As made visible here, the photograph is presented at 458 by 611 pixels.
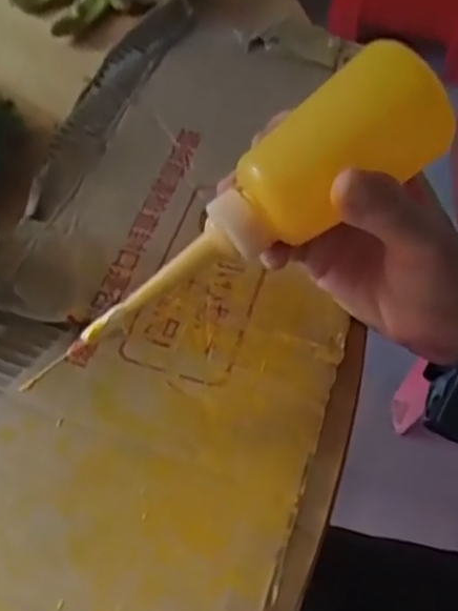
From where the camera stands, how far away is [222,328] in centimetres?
34.2

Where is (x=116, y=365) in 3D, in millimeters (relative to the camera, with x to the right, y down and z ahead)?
(-54, 29, 326)

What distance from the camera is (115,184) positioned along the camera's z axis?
39.5 cm

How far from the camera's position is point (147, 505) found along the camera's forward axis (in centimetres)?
28.9

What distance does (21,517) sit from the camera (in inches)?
11.19

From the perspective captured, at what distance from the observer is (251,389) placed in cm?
32.1

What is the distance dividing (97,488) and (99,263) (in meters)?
0.120

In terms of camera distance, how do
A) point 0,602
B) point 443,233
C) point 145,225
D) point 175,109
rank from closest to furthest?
point 0,602 → point 443,233 → point 145,225 → point 175,109

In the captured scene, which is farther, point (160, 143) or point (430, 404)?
point (160, 143)

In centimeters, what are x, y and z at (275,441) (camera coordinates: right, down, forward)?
(2.1, 6.1, 30.8)

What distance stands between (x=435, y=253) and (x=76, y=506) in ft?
0.615

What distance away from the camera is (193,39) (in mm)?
503

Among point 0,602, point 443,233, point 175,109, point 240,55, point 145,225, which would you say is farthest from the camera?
point 175,109

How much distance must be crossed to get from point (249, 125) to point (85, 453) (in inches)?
13.37

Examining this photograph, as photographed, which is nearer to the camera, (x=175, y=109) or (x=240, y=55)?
(x=240, y=55)

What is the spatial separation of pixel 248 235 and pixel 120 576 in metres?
0.148

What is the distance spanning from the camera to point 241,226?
0.911 feet

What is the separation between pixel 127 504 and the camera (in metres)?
0.289

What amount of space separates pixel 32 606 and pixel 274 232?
17.6 centimetres

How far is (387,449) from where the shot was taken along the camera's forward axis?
1101 millimetres

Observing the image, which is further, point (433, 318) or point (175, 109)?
point (175, 109)

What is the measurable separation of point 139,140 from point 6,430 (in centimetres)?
19.4

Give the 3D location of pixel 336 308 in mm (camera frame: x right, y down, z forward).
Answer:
(54, 2, 343)
